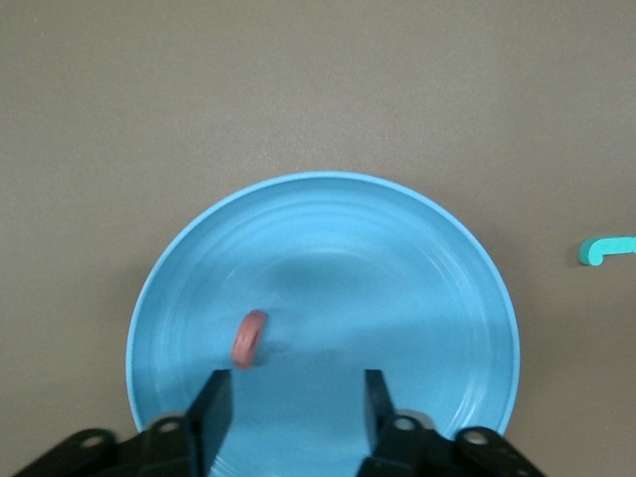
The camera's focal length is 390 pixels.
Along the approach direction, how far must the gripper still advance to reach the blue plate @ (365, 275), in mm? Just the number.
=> 48
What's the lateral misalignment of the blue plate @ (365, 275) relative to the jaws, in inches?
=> right 1.3
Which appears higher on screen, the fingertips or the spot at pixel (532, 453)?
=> the fingertips
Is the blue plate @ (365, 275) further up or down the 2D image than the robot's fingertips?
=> up
